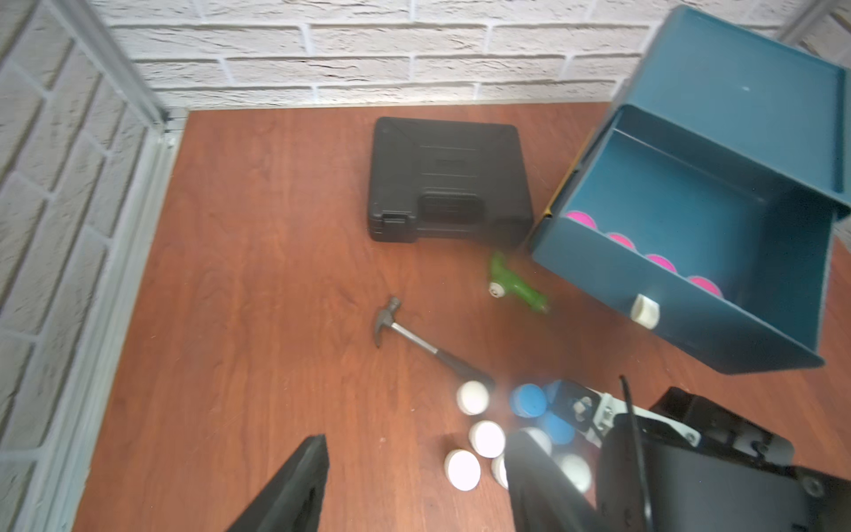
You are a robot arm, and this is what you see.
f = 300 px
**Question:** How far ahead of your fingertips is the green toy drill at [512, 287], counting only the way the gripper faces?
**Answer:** Around 11.8 in forward.

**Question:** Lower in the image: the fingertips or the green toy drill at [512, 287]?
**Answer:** The fingertips are lower in the image.

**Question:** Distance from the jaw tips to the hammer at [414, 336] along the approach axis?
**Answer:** The hammer at [414, 336] is 9.8 in ahead.

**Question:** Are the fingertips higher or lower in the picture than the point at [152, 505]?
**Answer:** In the picture, the fingertips appear higher than the point at [152, 505].

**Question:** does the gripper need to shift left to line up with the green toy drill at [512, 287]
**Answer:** No

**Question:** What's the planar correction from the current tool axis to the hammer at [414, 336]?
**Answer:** The gripper should go 0.2 in left and 6.1 in down.

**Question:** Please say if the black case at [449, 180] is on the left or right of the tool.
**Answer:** That's right.

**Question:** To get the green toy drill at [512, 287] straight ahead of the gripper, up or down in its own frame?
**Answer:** Move down.

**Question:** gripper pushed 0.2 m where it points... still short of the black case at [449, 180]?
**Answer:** Yes

